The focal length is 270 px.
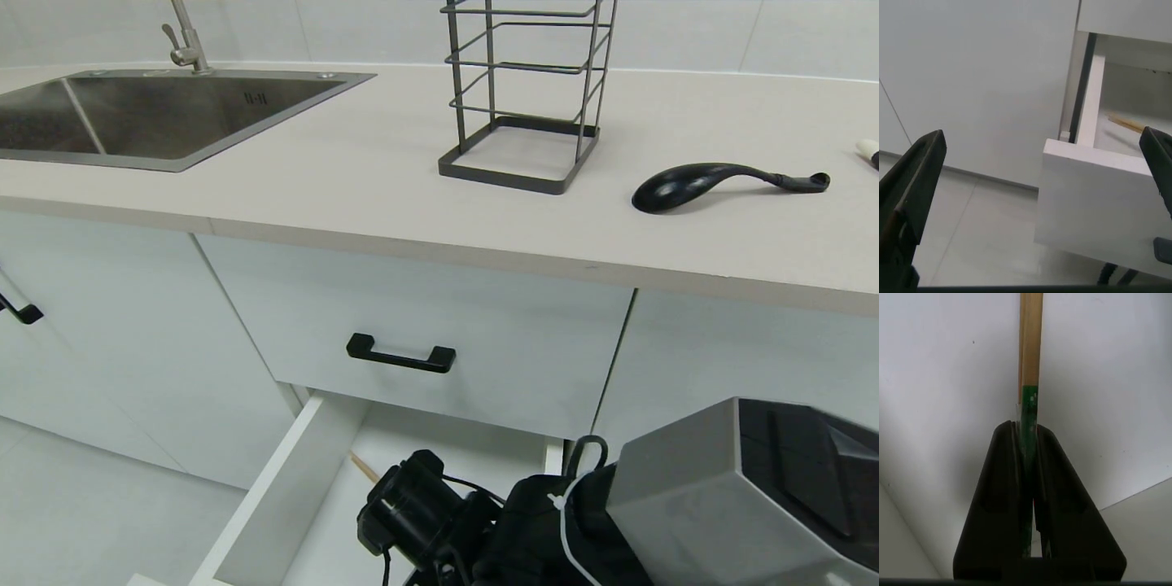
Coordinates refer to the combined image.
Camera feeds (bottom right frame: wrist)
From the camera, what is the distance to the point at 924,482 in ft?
0.576

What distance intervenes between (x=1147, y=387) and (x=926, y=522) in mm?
172

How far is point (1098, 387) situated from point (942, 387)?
97mm

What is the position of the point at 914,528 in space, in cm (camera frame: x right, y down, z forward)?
(-7.9, 6.4, 18.4)

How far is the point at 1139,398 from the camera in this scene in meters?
0.174

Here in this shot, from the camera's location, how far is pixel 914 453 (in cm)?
16.9

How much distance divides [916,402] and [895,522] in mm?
82

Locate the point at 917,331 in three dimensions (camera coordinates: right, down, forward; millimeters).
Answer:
(-63, -63, 149)

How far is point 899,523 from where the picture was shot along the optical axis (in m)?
0.174

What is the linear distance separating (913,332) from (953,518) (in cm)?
12.4

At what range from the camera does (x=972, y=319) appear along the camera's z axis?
151 millimetres

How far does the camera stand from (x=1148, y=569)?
0.156m

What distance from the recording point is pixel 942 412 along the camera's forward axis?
16.4cm

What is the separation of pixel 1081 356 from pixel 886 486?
0.498 ft

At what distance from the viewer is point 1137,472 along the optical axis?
0.624 feet

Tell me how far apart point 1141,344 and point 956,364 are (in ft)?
0.368

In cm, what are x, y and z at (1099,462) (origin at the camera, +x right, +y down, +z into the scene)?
(5.0, 1.6, 18.5)

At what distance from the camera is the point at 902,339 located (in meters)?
0.150
